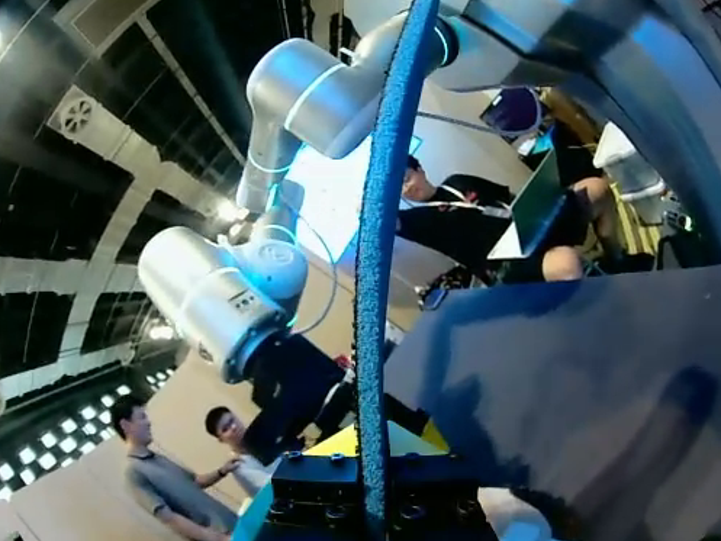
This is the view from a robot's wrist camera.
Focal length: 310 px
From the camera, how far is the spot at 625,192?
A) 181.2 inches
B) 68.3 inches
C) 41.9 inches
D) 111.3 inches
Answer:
C)
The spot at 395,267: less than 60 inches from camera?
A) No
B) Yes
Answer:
A)
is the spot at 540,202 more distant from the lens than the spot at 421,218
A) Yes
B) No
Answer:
B)
